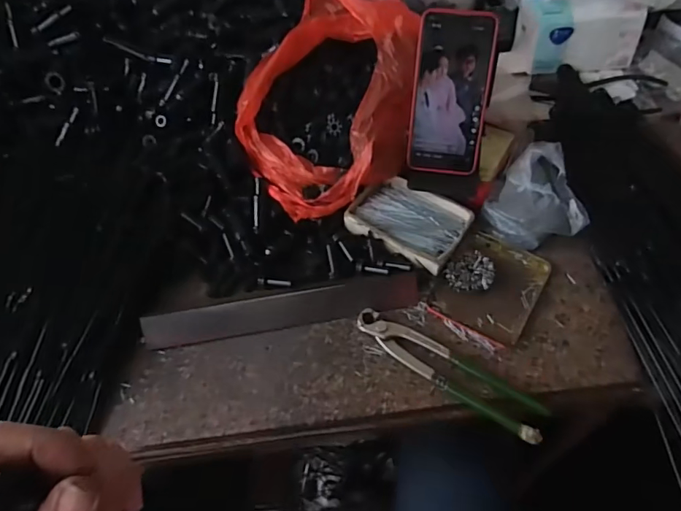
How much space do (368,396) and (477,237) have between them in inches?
8.91

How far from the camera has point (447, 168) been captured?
21.54 inches

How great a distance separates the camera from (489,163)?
57.3 centimetres

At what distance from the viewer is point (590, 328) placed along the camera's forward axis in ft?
1.61

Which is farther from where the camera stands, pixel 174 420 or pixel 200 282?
pixel 200 282

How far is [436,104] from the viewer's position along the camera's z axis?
0.52 metres

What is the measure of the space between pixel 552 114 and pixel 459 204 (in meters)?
0.21

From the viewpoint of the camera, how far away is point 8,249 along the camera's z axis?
20.95 inches

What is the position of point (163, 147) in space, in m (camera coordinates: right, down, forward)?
(-0.215, -0.132, 0.609)

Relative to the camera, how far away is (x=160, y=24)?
0.69m

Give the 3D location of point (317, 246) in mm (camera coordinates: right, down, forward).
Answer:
(-26, -10, 560)

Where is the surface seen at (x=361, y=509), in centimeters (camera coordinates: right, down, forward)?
(4.9, 56.5, 109.0)

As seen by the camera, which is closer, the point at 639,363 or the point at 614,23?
the point at 639,363

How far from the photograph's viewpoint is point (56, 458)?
0.20 metres

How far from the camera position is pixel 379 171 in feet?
1.92

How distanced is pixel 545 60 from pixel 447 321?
0.40 metres

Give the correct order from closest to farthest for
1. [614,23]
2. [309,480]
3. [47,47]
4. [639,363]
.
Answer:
[639,363] < [614,23] < [47,47] < [309,480]

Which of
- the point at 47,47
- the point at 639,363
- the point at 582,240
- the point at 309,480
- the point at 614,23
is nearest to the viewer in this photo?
the point at 639,363

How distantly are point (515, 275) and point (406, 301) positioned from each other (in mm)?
127

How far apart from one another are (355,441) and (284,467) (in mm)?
172

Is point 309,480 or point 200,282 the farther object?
point 309,480

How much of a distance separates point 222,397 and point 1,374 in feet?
0.67

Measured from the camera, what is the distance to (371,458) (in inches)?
45.05
